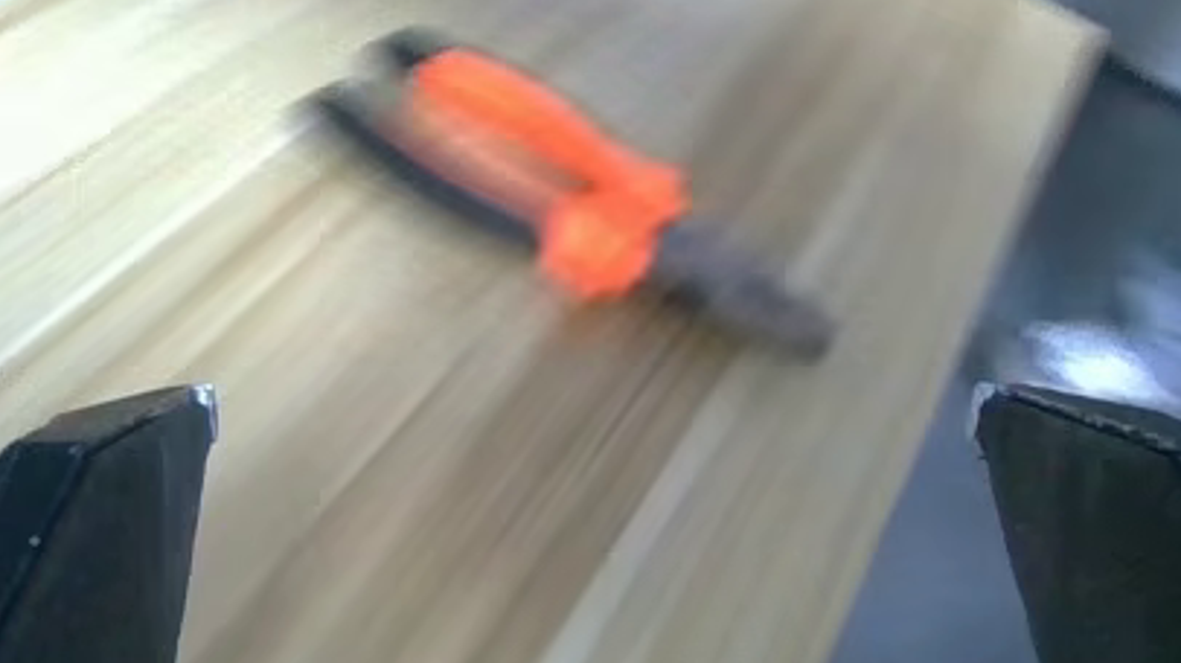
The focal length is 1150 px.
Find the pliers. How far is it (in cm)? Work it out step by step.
Pixel: (443, 114)
Opposite edges: (372, 68), (819, 357)
Size in the image = sqrt((819 - 372)^2 + (357 - 68)^2) = 532 px
Physical size ≈ 15.7 cm
Distance from the camera = focal length * physical size / size in the image = 1150 * 15.7 / 532 = 33.9 cm
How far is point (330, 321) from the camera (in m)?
0.286
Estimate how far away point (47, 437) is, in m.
0.081
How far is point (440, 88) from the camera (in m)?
0.345
